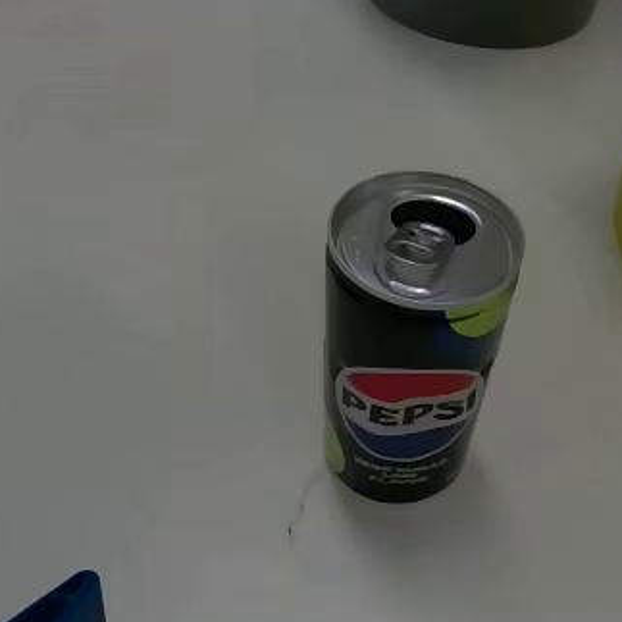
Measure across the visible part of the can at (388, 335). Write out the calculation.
Real span ≈ 4.8 cm
Endpoints: (325, 333), (498, 341)
Span in pixels = √((498 − 325)² + (341 − 333)²) = 173 px
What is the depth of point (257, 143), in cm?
38.3
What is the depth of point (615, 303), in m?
0.332
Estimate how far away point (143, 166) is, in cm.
36.2
